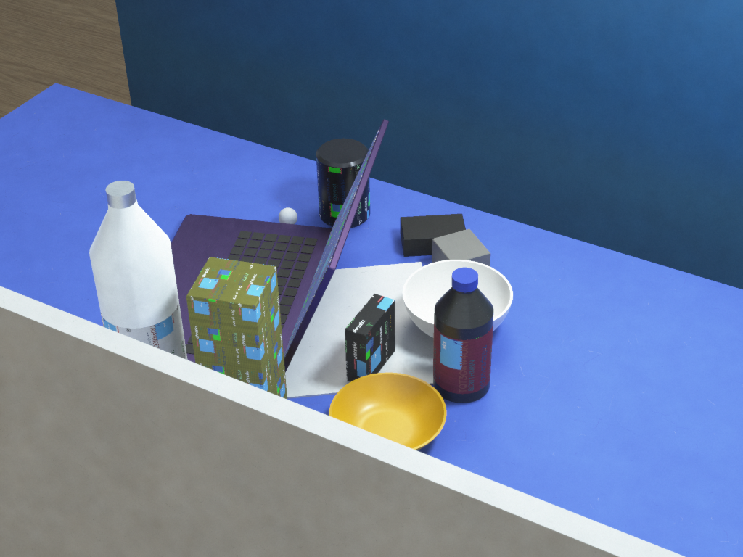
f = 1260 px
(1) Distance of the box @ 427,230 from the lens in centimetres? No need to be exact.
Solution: Around 174 cm.
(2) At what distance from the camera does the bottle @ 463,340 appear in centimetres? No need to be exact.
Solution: Around 145 cm.
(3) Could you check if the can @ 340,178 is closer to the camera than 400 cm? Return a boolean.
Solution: True
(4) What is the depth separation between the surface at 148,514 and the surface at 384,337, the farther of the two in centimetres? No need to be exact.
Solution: Around 47 cm.
